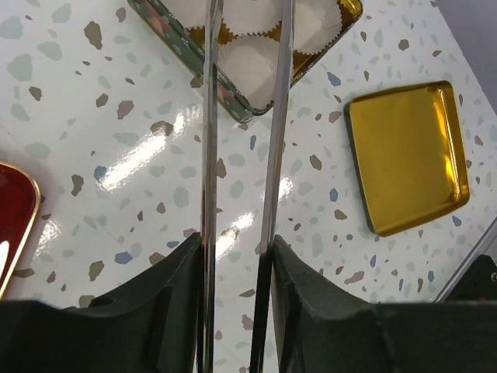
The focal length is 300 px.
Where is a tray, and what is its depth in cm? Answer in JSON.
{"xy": [404, 130], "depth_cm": 39.7}
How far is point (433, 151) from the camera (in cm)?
41.5
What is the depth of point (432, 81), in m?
0.415
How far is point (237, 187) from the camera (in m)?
0.324
